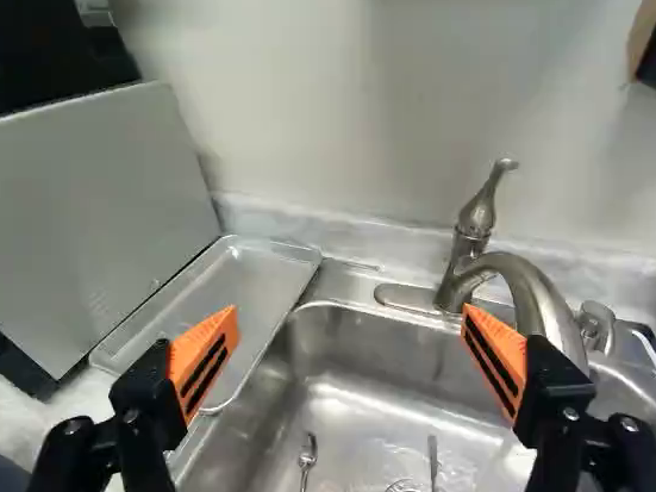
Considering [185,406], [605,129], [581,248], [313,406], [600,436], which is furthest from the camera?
[313,406]

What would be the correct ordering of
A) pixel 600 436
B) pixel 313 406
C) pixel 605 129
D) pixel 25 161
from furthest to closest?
pixel 313 406, pixel 605 129, pixel 25 161, pixel 600 436

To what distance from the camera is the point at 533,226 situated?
0.450 m

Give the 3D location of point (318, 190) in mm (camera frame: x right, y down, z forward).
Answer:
(-18, -108, 559)

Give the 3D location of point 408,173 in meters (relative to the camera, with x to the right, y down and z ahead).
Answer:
(0.139, -0.123, 0.475)

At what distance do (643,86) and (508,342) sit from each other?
1.366 ft

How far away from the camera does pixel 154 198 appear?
0.465 meters

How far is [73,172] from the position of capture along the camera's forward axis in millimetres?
356

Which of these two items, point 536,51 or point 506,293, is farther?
point 506,293

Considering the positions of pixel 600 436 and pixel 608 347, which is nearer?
pixel 600 436

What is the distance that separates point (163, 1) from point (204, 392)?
1.900 feet

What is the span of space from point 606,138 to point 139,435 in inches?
21.50

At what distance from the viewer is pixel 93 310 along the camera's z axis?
1.339ft

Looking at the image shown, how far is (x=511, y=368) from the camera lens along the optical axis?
0.386ft

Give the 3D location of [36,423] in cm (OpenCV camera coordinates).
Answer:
(-36.7, 22.3, 36.4)

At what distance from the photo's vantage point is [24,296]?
330 millimetres

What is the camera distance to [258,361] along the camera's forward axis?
0.396 meters

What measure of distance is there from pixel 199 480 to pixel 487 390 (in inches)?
17.17

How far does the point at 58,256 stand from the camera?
35.8 centimetres

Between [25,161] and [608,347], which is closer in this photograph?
[25,161]

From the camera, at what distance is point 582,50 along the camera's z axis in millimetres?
309

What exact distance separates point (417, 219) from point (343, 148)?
0.187m

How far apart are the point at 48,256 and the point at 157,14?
40.4 cm
